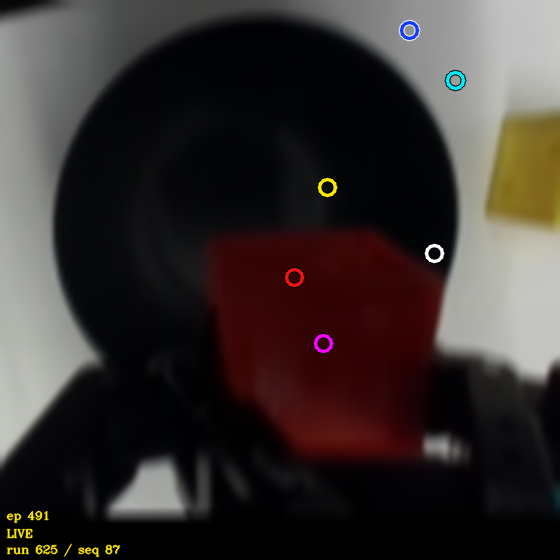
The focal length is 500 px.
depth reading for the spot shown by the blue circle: 11 in
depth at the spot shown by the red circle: 5 in
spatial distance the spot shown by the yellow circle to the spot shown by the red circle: 6 in
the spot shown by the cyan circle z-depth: 11 in
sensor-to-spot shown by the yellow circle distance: 11 in
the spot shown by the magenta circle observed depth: 5 in
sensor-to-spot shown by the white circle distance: 9 in
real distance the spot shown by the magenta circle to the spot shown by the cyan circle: 9 in
